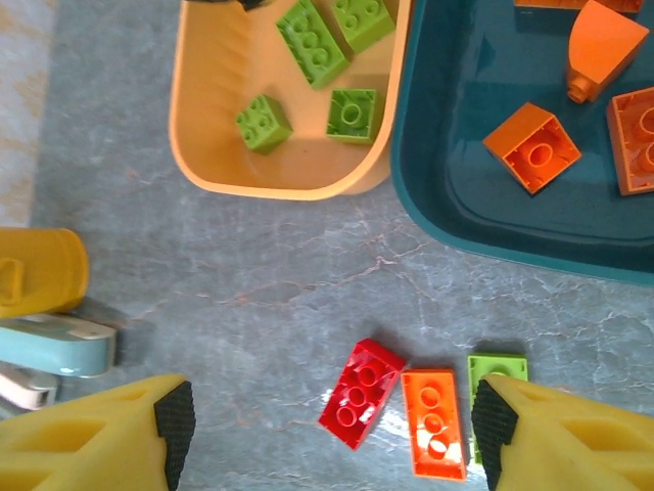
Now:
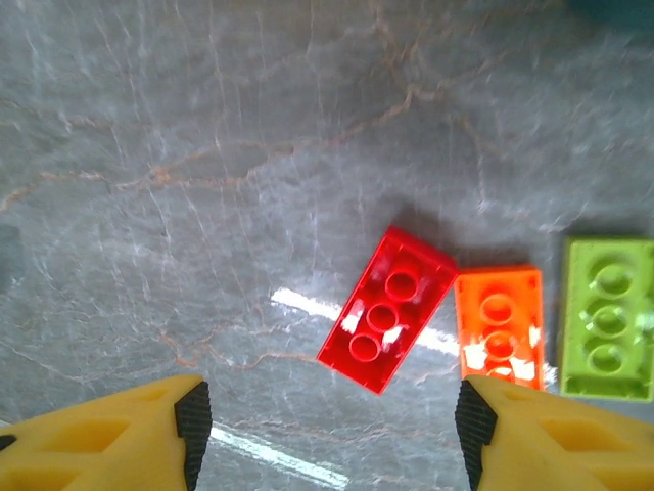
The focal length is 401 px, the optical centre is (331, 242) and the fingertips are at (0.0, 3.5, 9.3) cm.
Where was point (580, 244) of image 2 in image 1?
[477, 358]
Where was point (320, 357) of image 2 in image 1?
[319, 421]
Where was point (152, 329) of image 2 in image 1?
[224, 397]
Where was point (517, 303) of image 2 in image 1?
[440, 394]
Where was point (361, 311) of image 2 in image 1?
[344, 391]
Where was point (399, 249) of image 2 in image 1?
[365, 352]
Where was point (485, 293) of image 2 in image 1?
[421, 385]
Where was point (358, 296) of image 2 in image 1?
[342, 381]
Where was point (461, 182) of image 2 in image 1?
[409, 314]
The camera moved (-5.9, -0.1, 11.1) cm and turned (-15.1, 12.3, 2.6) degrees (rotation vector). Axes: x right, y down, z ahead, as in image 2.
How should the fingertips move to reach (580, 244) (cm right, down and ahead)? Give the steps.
Match in image 1: (477, 358)
Lens distortion: small
With the camera's turn undone = (477, 358) rotated by (15.1, -12.3, -2.6) degrees = (384, 242)
Disparity in x = 384 - 580 = -196 px
Pixels from centre = 384 - 331 = 53 px
Depth = (focal length * move right - pixels from centre * move ahead) / disparity = (401 * (-5.9) - 53 * 11.1) / (-196) = (-2365.9 - 588.3) / (-196) = -2954.2 / (-196) = 15.1 cm
Right of the camera = (x - centre x) * depth / focal length = (580 - 331) * 15.1 / 401 = 9.4 cm
Down from the camera = (y - centre y) * depth / focal length = (244 - 242) * 15.1 / 401 = 0.1 cm
Offset = (right, down, depth) - fingertips = (9.4, 0.1, 15.1) - (0.0, 3.5, 9.3) = (9.4, -3.4, 5.8) cm
Is that point where the fingertips would close? no
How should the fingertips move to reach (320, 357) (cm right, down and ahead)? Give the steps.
Match in image 1: (319, 421)
Lens distortion: small
With the camera's turn undone = (319, 421) rotated by (15.1, -12.3, -2.6) degrees = (240, 310)
Disparity in x = 240 - 320 = -80 px
Pixels from centre = 240 - 331 = -91 px
Depth = (focal length * move right - pixels from centre * move ahead) / disparity = (401 * (-5.9) - (-91) * 11.1) / (-80) = (-2365.9 - (-1010.1)) / (-80) = -1355.8 / (-80) = 16.9 cm
Right of the camera = (x - centre x) * depth / focal length = (320 - 331) * 16.9 / 401 = -0.5 cm
Down from the camera = (y - centre y) * depth / focal length = (357 - 242) * 16.9 / 401 = 4.8 cm
Offset = (right, down, depth) - fingertips = (-0.5, 4.8, 16.9) - (0.0, 3.5, 9.3) = (-0.5, 1.3, 7.6) cm
Is that point where the fingertips would close? no
